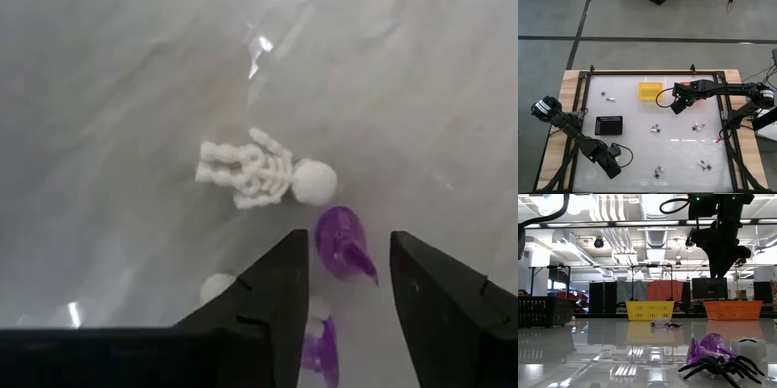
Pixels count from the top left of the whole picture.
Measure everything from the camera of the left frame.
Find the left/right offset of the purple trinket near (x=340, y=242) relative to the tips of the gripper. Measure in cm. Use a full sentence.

Measured sideways from the fingers, the position of the purple trinket near (x=340, y=242) is 0.3 centimetres to the left.

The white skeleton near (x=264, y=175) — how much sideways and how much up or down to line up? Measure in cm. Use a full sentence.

To center the white skeleton near (x=264, y=175) on the tool axis, the gripper moves 2.3 centimetres to the left and 2.4 centimetres up.

